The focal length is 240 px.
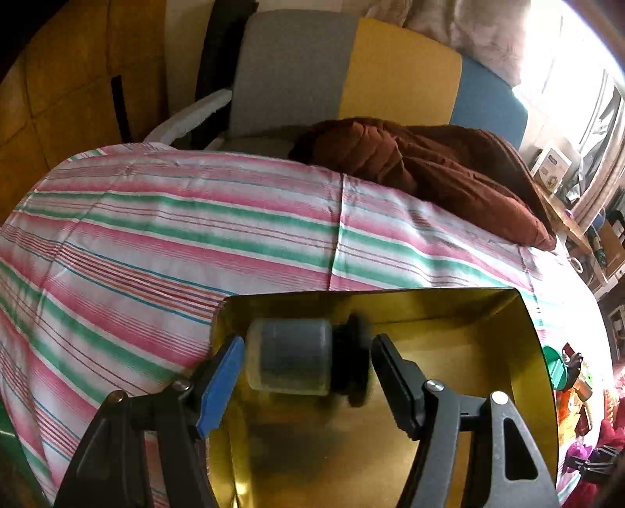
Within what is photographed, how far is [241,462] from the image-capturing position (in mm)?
120

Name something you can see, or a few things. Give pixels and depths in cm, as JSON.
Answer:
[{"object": "gold-lined box", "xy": [441, 340], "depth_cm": 19.1}, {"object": "grey capped cylinder", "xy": [293, 360], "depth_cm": 11.8}]

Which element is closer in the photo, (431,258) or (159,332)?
(159,332)

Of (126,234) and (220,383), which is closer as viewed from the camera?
(220,383)

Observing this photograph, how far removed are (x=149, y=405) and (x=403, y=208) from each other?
0.329m

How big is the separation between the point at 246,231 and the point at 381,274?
141mm

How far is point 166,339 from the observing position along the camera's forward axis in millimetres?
163

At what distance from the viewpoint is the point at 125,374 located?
0.455 ft

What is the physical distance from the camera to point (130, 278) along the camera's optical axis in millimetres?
187

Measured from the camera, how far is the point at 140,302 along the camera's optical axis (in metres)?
0.176

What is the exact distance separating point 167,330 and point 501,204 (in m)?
0.470

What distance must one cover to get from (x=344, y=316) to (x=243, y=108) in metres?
0.828

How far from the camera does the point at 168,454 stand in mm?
42

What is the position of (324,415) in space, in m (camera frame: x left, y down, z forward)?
(-0.012, 0.100, 0.148)

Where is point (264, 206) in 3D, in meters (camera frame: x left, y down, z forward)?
(0.048, -0.074, 0.259)

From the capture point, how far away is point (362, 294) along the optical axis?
14.9 cm

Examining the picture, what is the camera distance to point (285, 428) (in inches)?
5.51

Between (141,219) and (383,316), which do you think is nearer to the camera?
(383,316)
